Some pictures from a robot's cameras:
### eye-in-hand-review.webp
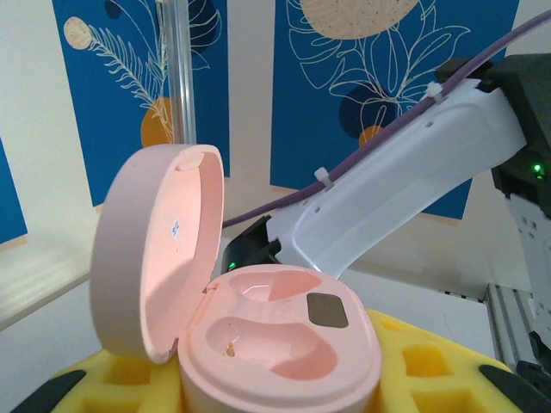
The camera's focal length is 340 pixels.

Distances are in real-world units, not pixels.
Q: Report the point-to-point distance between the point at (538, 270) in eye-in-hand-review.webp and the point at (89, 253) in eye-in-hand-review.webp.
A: 71.3 centimeters
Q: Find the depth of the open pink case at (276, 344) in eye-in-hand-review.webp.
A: 6.9 centimeters
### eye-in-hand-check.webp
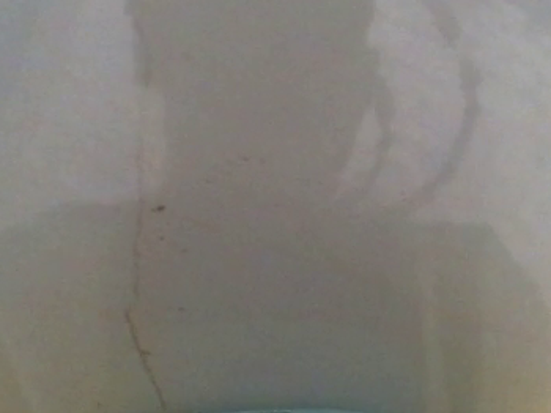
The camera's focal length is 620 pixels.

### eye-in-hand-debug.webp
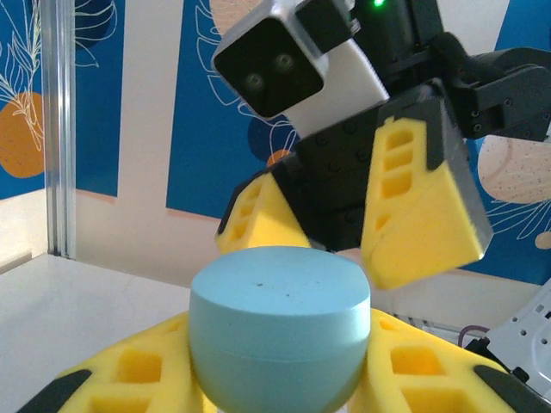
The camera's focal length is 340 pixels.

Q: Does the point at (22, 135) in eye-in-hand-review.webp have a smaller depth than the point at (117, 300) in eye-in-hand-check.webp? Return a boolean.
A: false
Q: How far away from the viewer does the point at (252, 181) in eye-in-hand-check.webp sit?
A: 8.2 centimeters
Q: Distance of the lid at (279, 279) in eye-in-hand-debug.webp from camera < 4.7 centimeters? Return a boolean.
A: false
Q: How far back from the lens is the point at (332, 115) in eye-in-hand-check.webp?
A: 8.0 centimeters
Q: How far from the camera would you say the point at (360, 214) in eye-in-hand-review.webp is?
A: 23.1 centimeters
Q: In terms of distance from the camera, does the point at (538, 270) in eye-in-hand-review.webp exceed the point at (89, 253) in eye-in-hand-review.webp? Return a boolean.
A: false
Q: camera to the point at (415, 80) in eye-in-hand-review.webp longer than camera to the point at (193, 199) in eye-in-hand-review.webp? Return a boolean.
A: true
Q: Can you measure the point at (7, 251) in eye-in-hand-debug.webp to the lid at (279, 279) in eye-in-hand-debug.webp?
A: 76.3 centimeters
